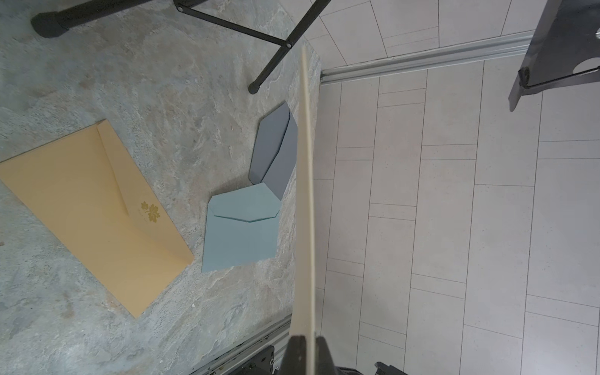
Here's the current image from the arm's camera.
Point (312, 95) has a depth from the camera of 74.9 centimeters.
Between point (178, 71) and point (234, 350), the object deeper in the scene is point (234, 350).
Of point (204, 269) and point (483, 164), the more distant from the viewpoint is point (483, 164).
In camera coordinates, point (251, 46) has a depth of 52.4 centimeters.
